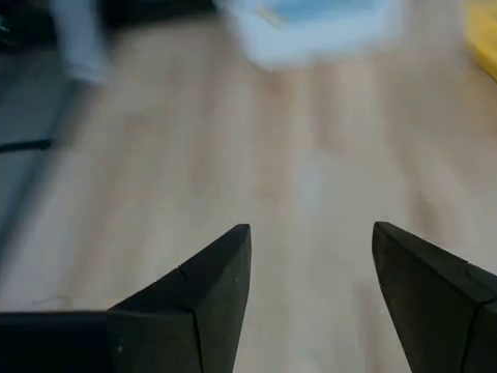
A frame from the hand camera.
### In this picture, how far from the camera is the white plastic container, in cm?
38

